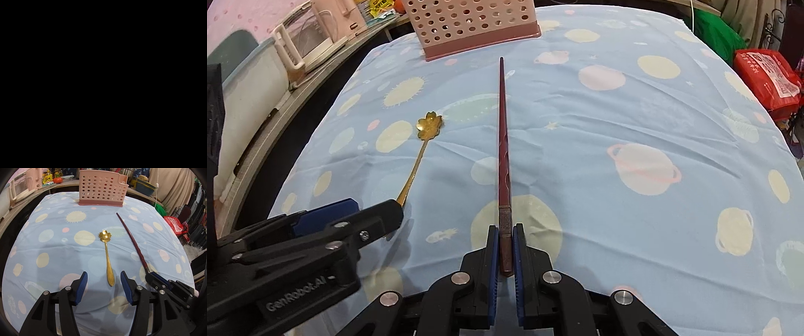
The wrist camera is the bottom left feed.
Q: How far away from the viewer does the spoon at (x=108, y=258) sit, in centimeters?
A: Around 15.4 cm.
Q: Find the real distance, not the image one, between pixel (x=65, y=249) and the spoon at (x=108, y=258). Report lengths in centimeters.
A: Just about 8.9 cm.
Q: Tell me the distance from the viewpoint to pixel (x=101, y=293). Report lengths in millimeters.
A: About 118 mm.
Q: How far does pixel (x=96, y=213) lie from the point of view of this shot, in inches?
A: Looks like 9.2 in.
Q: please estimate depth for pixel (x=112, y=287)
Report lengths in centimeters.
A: Close to 12.5 cm.
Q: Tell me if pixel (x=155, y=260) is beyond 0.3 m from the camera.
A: no
